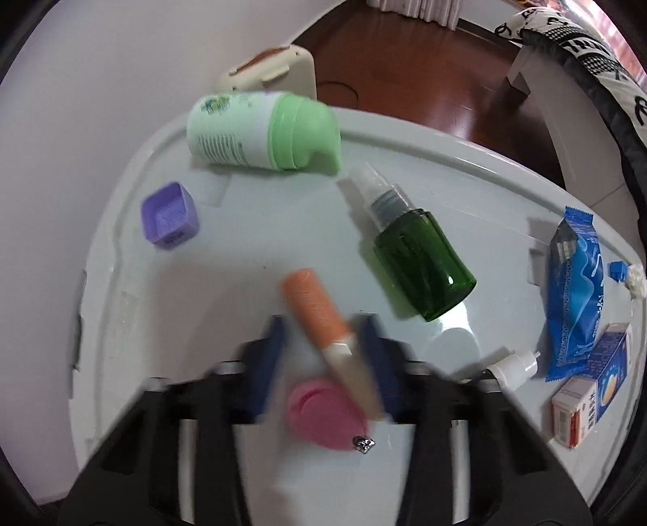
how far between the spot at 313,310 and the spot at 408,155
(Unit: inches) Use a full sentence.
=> Between the spot at 313,310 and the spot at 408,155, the distance is 4.6 inches.
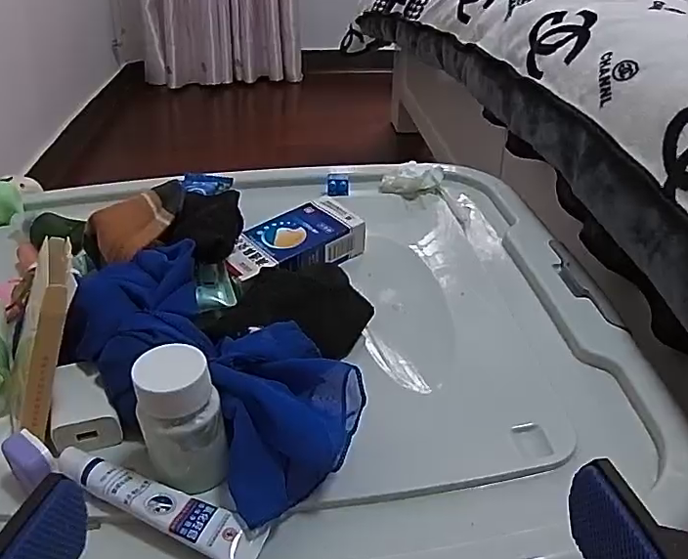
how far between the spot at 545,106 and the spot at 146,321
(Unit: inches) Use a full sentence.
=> Between the spot at 545,106 and the spot at 146,321, the distance is 16.7 inches.
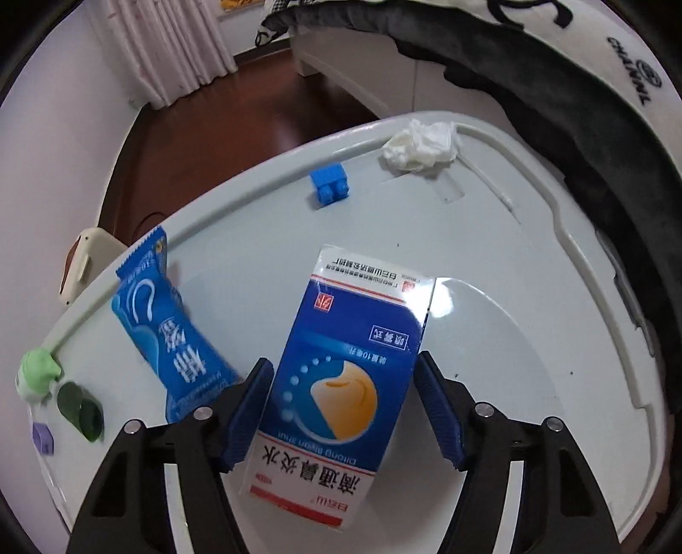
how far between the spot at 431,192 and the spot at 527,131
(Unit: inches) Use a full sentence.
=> Between the spot at 431,192 and the spot at 527,131, the distance is 7.7 inches.
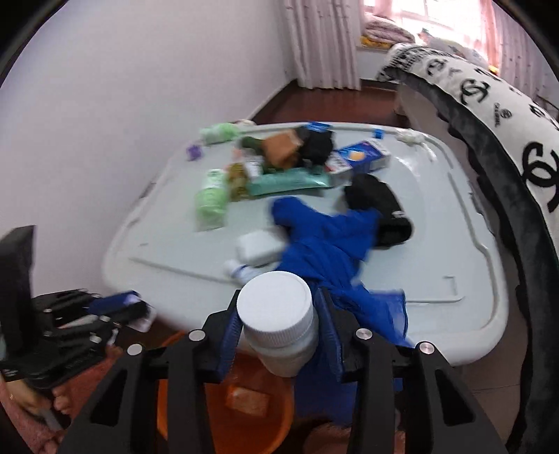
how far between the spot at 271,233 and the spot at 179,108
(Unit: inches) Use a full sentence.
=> Between the spot at 271,233 and the spot at 179,108, the distance is 30.1 inches.
